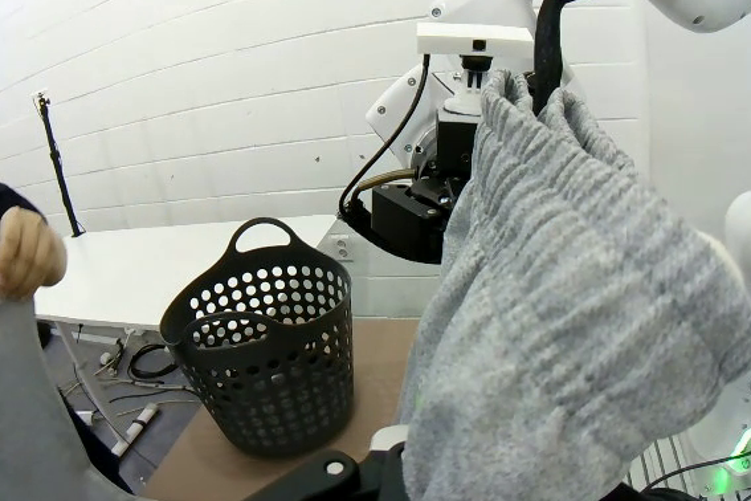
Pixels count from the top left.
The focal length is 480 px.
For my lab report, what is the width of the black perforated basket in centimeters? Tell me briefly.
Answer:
27.7 centimetres wide.
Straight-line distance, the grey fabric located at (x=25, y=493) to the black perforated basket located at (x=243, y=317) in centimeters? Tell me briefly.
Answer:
37.4 centimetres
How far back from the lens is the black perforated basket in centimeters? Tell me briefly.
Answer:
It's 64.1 centimetres away.
